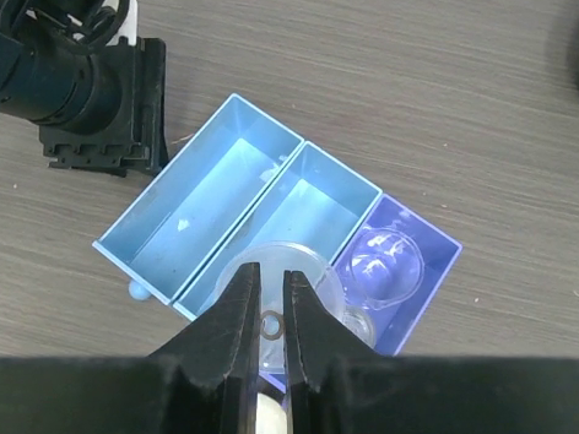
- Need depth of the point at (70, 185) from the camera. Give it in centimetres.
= 43.9
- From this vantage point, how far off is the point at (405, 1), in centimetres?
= 52.7
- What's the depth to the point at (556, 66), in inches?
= 20.2
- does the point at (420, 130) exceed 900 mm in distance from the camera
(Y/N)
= N
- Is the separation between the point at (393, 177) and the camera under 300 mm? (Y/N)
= N
